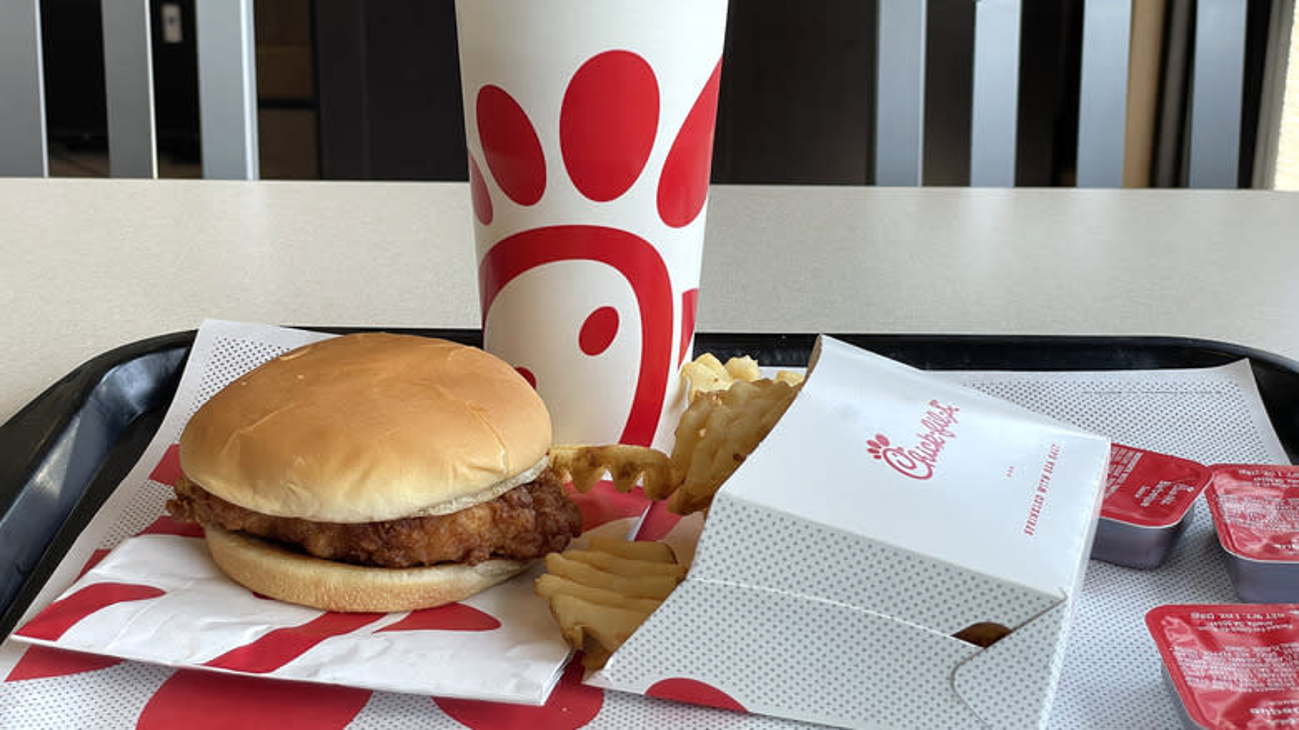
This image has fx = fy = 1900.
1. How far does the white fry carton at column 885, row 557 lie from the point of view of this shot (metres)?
0.482 m
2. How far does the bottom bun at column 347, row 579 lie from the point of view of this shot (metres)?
0.538 m
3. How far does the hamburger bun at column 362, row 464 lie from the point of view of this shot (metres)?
0.528 m
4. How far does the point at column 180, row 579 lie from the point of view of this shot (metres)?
0.555 m
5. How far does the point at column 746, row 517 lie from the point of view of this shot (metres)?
0.491 m
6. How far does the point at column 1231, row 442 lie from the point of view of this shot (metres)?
0.672 m
